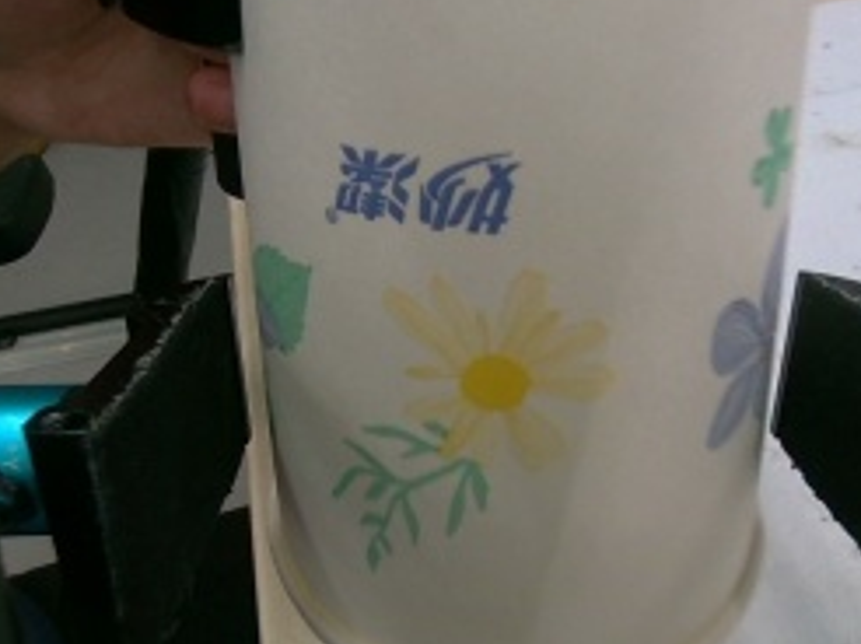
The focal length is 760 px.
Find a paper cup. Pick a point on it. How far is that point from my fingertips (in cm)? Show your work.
Where the fingertips would meet: at (511, 407), depth ≈ 11.2 cm
Paper cup: at (519, 103), depth ≈ 6.5 cm
Forward = object depth - fingertip depth = 6.5 - 11.2 = -4.7 cm
Right of the fingertips ≈ -0.3 cm
Down from the fingertips ≈ -2.9 cm
Distance = √(forward² + right² + down²) = √((-4.7)² + (-0.3)² + (-2.9)²) = 5.5 cm
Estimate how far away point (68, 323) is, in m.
1.45
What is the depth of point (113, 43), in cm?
17.4
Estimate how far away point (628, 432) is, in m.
0.08
